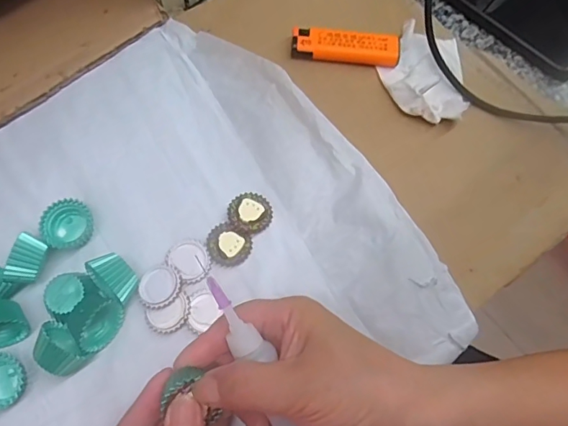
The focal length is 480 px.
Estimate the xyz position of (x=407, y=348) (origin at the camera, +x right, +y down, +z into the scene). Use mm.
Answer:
(75, 83, 300)

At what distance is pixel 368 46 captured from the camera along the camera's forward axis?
36.2 centimetres

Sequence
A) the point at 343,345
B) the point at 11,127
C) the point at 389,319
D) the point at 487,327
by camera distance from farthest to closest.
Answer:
the point at 487,327, the point at 11,127, the point at 389,319, the point at 343,345

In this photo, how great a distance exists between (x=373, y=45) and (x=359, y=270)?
0.171 meters

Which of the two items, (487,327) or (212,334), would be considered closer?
(212,334)

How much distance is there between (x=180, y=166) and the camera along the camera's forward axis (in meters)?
0.332

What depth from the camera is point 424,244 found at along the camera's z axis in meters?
0.315

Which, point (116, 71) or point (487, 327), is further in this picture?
point (487, 327)

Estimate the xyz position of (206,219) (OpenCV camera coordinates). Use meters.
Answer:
(-0.052, 0.005, 0.319)

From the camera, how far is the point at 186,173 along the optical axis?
13.04 inches

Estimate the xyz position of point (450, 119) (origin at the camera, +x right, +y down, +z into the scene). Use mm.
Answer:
(118, -67, 352)

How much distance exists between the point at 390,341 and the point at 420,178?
0.115 metres

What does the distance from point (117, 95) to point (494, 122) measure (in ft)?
0.914

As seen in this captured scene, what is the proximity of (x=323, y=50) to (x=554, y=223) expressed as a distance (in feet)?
0.663

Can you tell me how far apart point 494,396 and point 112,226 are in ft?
0.802

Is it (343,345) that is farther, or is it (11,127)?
(11,127)

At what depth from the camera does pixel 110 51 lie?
0.353 m

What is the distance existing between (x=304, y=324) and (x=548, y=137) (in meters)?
0.249

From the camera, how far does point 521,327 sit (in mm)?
1050

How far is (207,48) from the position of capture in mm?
355

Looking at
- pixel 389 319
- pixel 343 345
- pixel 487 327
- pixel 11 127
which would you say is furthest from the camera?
pixel 487 327

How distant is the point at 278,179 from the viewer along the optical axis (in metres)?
0.327

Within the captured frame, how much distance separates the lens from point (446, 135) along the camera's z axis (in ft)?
1.170
